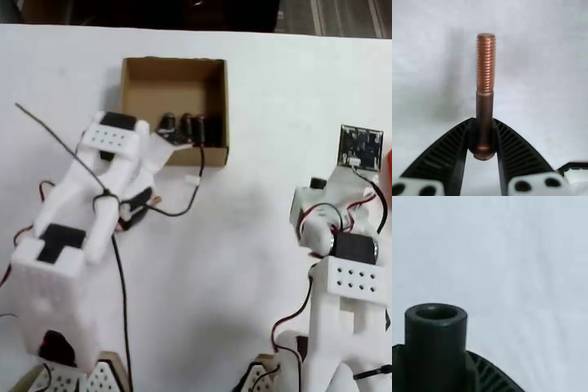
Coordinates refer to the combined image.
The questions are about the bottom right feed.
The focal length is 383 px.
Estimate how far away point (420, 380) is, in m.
0.126
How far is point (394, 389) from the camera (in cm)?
12.3
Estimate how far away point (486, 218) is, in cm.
22.4
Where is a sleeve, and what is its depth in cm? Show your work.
Position in the image: (434, 331)
Endpoints: (405, 367), (466, 367)
Size in pixels = 466 - 405 = 61 px
Actual size: about 2.1 cm
Depth = focal length * actual size / size in pixels = 383 * 2.1 / 61 = 13.2 cm
